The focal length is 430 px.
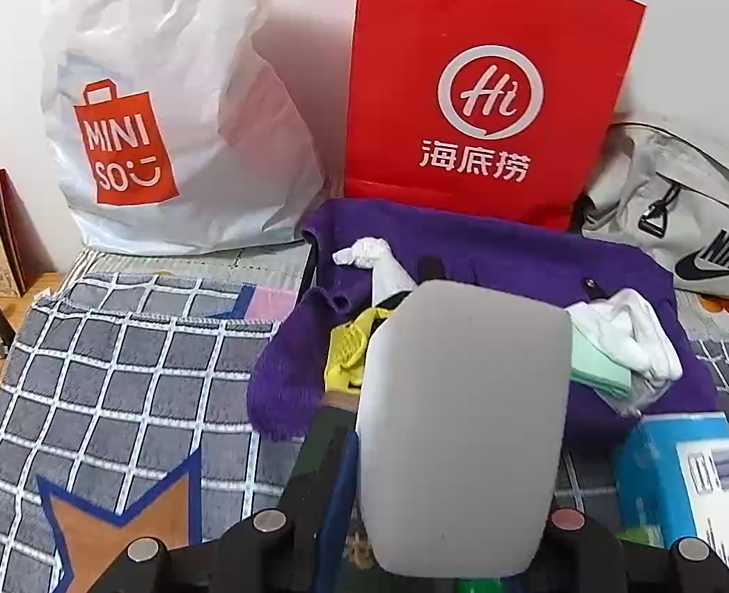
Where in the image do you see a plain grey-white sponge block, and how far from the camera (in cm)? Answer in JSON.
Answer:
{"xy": [461, 425], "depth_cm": 6.5}

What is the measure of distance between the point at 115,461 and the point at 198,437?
0.210ft

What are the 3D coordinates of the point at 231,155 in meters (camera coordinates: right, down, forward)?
(-0.096, -0.101, 0.283)

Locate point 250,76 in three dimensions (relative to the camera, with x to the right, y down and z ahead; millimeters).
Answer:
(-83, -153, 264)

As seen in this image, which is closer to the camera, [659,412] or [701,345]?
[659,412]

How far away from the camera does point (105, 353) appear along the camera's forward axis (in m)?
0.291

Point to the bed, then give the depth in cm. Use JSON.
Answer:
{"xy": [96, 376], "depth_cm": 27.7}

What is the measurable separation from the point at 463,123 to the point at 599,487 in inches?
11.84

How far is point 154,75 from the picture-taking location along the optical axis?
0.740 ft

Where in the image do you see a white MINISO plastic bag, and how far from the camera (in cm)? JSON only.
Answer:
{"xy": [159, 76], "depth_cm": 22.7}

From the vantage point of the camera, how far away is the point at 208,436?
0.845 ft

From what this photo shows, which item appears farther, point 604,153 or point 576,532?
point 604,153

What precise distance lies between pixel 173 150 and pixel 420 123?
0.196 metres

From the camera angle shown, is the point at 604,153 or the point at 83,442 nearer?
the point at 83,442

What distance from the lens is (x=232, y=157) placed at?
0.935 ft

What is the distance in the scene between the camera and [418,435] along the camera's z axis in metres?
0.065

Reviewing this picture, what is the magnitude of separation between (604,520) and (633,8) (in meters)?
0.390

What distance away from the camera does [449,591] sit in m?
0.197

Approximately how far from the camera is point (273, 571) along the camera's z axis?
0.065m

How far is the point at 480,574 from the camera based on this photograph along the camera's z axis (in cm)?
6.2
